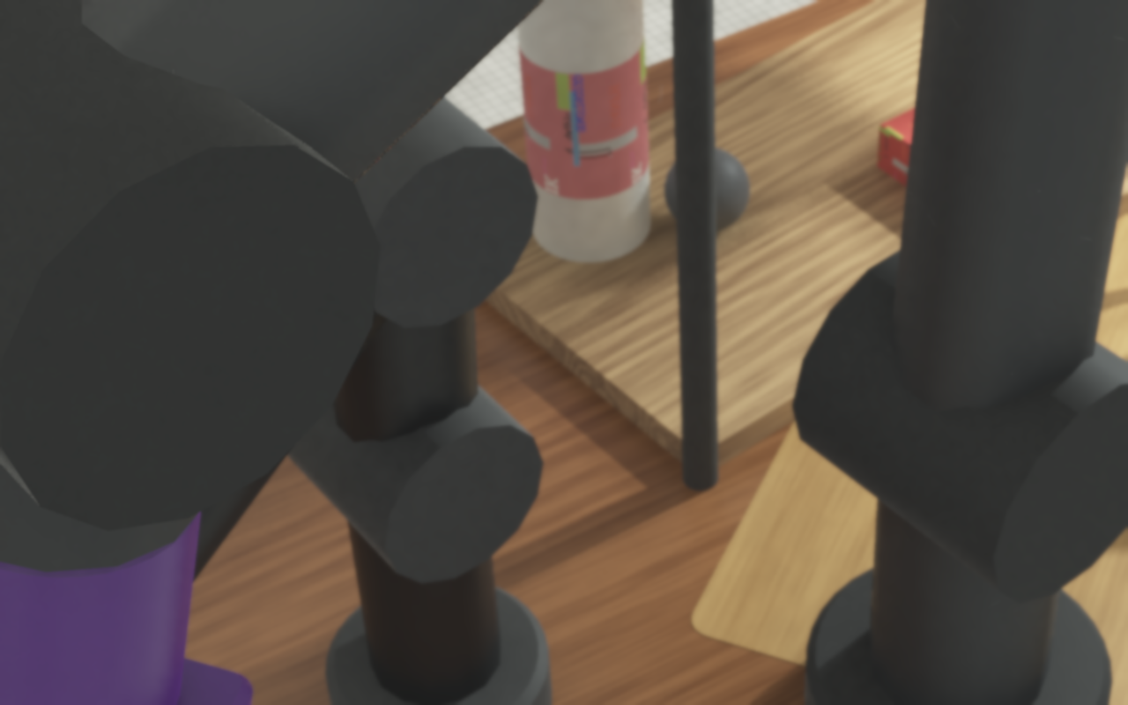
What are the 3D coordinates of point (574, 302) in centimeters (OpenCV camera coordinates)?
(0.5, -2.4, 116.8)

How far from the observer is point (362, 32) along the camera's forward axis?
515mm

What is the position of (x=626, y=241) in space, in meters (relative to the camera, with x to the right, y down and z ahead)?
(0.031, -0.055, 1.187)

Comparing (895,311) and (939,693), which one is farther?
(939,693)

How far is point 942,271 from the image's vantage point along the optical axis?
2.621 feet

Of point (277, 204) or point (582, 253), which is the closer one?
point (277, 204)

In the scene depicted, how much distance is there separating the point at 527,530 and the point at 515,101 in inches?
67.48

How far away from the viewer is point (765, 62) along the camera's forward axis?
1.30m

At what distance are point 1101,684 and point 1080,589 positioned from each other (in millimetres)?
89

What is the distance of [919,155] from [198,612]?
0.42 metres

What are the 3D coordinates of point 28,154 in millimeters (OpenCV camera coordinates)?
(-107, -40, 481)

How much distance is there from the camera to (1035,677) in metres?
0.94

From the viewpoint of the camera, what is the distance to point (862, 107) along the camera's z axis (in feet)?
4.17

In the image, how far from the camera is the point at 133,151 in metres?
0.47

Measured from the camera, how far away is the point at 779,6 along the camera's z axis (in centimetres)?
286.6

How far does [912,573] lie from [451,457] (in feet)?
0.59

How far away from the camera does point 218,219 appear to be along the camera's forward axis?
1.597 feet

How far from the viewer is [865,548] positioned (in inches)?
41.73

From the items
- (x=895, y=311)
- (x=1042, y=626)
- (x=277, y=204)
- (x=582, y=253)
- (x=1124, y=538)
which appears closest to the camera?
(x=277, y=204)

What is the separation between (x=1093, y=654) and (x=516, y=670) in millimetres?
232

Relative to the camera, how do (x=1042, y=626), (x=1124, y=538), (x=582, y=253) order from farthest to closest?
1. (x=582, y=253)
2. (x=1124, y=538)
3. (x=1042, y=626)

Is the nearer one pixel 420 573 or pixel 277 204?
pixel 277 204

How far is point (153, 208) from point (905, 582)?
0.49 m
